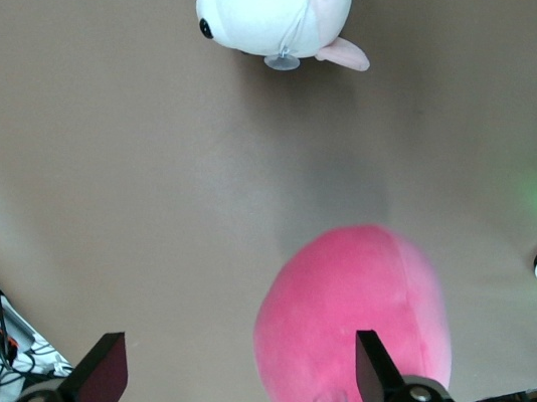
The small pale pink-and-white puppy plush @ <272, 5> sits two hundred five millimetres from the gripper's fingertips.
